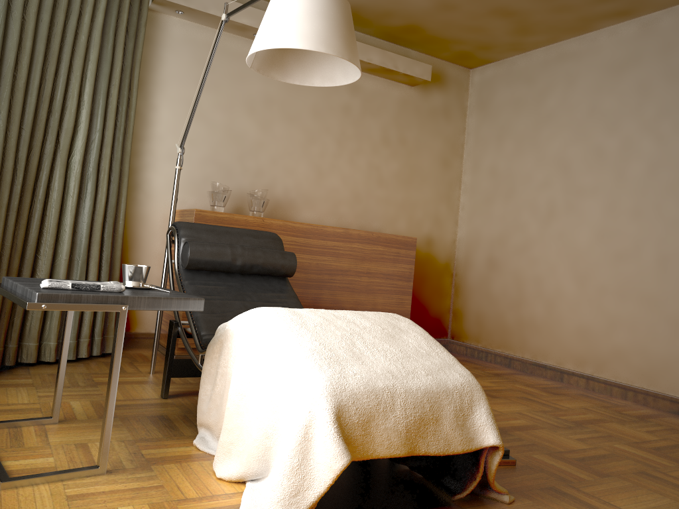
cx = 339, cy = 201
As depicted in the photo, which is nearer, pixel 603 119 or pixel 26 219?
pixel 26 219

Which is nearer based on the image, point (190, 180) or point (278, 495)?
point (278, 495)

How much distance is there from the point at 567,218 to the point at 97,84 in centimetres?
319

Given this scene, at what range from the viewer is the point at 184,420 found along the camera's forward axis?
2308mm

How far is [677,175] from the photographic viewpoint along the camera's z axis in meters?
3.53

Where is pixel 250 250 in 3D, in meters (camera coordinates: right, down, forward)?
(-0.43, 0.23, 2.84)

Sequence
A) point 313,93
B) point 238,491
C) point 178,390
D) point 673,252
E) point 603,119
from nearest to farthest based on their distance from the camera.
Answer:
1. point 238,491
2. point 178,390
3. point 673,252
4. point 603,119
5. point 313,93

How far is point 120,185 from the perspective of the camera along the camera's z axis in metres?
3.44

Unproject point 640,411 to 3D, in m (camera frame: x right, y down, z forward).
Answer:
(1.71, 1.19, 3.33)

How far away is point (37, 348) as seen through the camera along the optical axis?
2949 mm

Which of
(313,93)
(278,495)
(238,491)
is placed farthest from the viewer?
(313,93)

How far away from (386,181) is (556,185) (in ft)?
4.23

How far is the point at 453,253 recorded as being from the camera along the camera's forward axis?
5.07 m

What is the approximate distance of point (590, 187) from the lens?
4.03 meters

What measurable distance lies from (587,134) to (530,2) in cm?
101

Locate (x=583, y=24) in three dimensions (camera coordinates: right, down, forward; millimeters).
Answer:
(1699, -1236, 4072)

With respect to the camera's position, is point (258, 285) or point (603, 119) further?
point (603, 119)

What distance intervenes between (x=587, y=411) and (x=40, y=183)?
10.2 feet

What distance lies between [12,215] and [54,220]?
299mm

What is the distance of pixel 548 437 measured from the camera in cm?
260

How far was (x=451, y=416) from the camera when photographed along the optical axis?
5.52 ft

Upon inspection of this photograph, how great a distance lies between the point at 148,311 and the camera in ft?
12.3

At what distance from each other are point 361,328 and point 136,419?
40.2 inches
